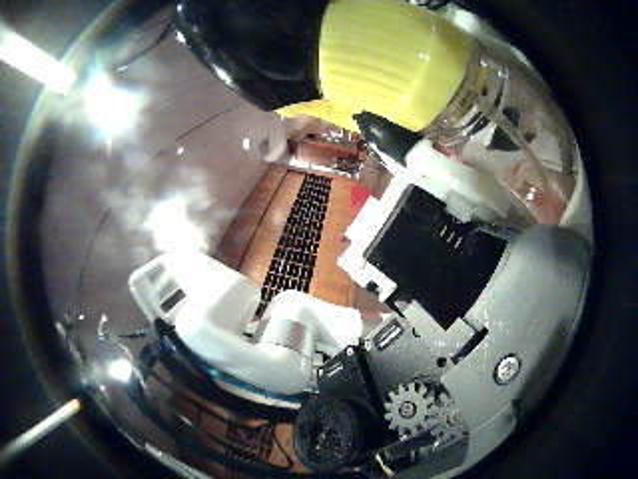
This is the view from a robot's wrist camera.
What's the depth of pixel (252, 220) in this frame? ~335.5 centimetres
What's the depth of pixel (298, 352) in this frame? ~16.4 centimetres
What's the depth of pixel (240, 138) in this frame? ~267.5 centimetres
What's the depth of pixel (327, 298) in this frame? ~262.9 centimetres
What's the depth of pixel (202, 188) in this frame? ~222.6 centimetres
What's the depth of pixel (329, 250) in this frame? ~314.2 centimetres
